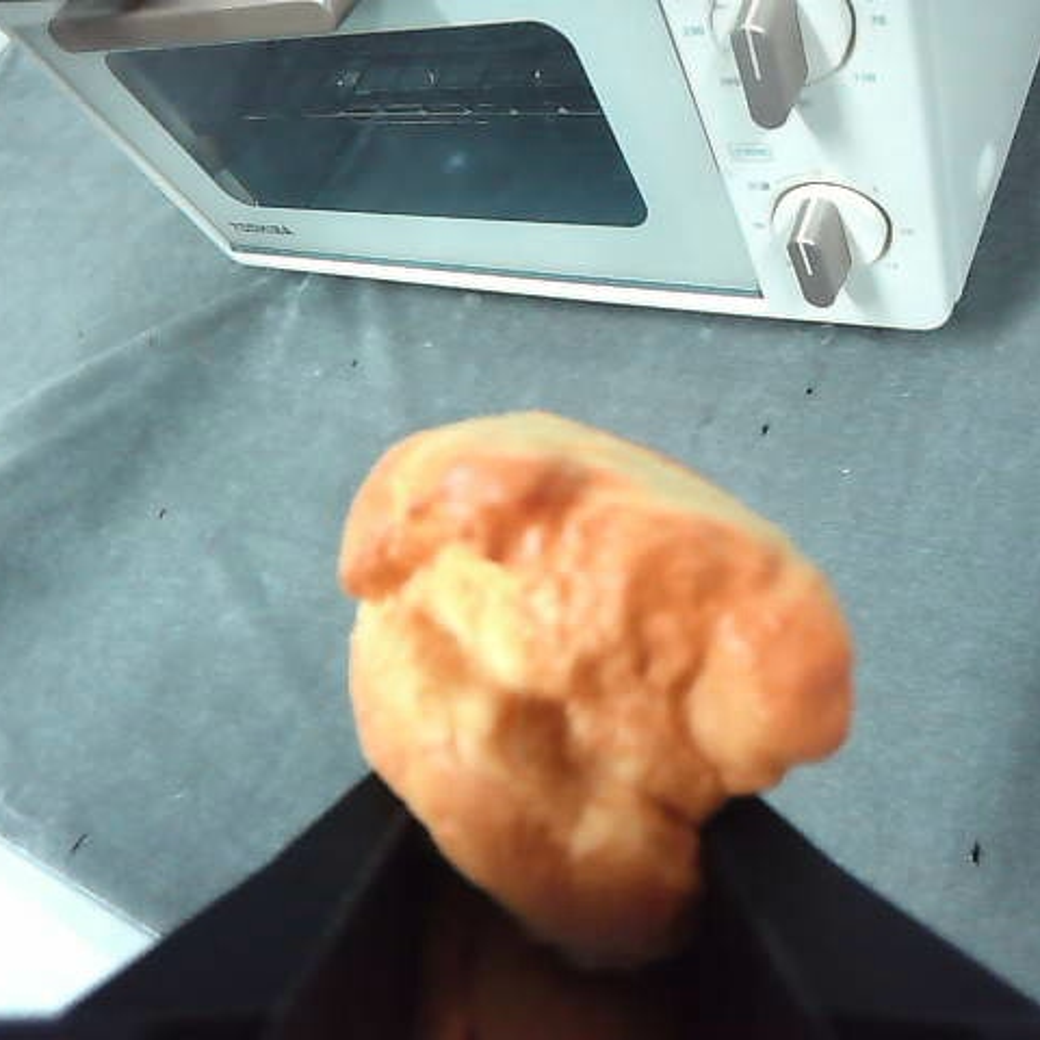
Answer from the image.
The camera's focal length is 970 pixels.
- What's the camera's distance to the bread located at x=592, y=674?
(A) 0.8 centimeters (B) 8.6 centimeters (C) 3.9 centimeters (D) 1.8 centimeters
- B
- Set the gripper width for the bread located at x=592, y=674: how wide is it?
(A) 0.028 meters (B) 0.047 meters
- B
